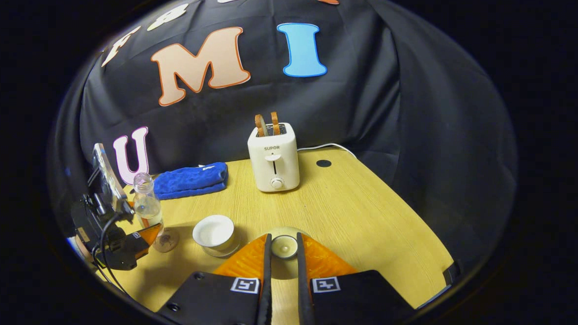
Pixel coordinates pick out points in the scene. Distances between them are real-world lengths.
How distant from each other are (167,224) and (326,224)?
16.75 inches

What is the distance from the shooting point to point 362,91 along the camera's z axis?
534 millimetres

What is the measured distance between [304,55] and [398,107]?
1.587ft

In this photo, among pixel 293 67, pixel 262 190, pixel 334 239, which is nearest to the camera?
pixel 334 239

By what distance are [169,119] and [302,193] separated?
0.639 metres

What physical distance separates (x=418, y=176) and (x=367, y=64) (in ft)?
1.928

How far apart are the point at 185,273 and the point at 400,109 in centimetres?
96.6

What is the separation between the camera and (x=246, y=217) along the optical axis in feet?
1.136

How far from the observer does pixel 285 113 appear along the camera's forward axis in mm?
584

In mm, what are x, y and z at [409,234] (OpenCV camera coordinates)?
(255, 165, 222)

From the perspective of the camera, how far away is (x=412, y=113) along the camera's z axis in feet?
1.620

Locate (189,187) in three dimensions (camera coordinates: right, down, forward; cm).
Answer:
(-33.1, 9.0, 44.5)

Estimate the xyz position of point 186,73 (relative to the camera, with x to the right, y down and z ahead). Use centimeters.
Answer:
(-38.0, -39.0, 40.8)

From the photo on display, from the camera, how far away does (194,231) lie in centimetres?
23.8

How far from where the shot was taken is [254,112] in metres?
0.576

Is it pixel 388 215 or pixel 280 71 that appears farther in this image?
pixel 280 71

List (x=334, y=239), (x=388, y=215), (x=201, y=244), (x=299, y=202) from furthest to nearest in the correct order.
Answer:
(x=299, y=202)
(x=388, y=215)
(x=334, y=239)
(x=201, y=244)

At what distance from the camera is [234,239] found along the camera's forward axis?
0.837ft

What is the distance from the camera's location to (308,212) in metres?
0.343

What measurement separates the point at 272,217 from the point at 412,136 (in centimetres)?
67.3

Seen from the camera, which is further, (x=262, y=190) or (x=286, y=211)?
(x=262, y=190)

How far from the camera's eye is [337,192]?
0.397m

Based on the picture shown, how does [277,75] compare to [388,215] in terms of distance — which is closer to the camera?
[388,215]
